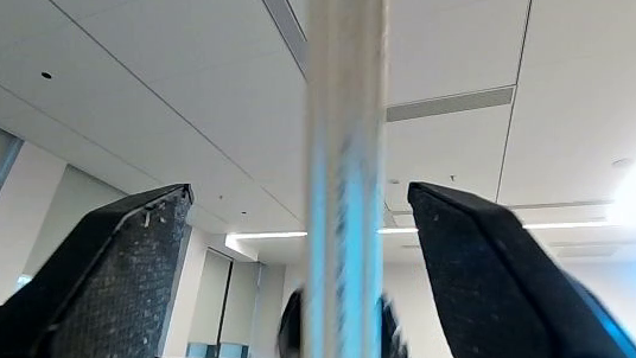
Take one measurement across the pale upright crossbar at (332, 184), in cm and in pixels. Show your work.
True size: about 2.0 cm
Edges: (306, 184), (382, 186)
Size in pixels = sqrt((382 - 306)^2 + (186 - 184)^2) = 76 px
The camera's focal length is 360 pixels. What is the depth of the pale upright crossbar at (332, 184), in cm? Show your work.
Depth = focal length * true size / size in pixels = 360 * 2.0 / 76 = 9.5 cm
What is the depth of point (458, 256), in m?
0.07
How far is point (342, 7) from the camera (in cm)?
9.6
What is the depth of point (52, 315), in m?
0.05
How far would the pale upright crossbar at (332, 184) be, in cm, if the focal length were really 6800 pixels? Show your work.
Depth = focal length * true size / size in pixels = 6800 * 2.0 / 76 = 178.9 cm
